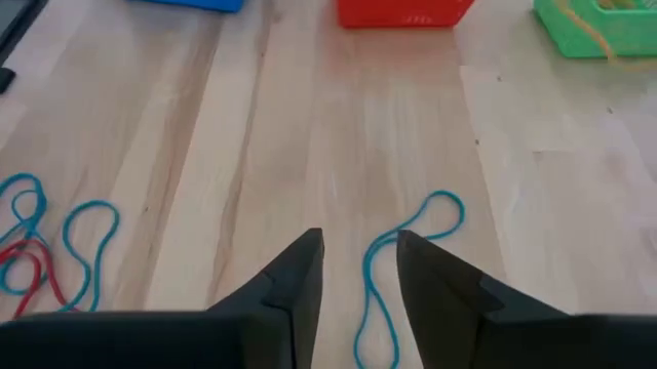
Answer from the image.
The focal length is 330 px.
sideways and vertical correction to aim the gripper at the green basket at pixel (626, 26)? [inches] No need to be exact.
Adjust 10 in to the right and 3 in up.
Tell me how to nudge the arm so it's aiming right at the red basket at pixel (361, 15). [inches] No need to be exact.
1 in to the right and 4 in up should do it.
Estimate how much forward motion is left before the fingertips draw level with the green basket at pixel (626, 26). [inches] No need to be exact.
9 in along the approach axis.
What's the approach distance from the fingertips to the red basket at pixel (361, 15)? [inches] No need to be exact.
I'd say 11 in.
